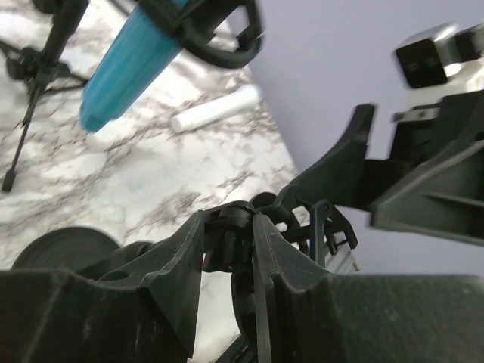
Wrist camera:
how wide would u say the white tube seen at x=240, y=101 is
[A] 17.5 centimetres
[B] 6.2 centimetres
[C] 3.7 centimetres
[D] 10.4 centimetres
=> C
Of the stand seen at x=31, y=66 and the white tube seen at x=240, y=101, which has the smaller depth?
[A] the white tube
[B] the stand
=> B
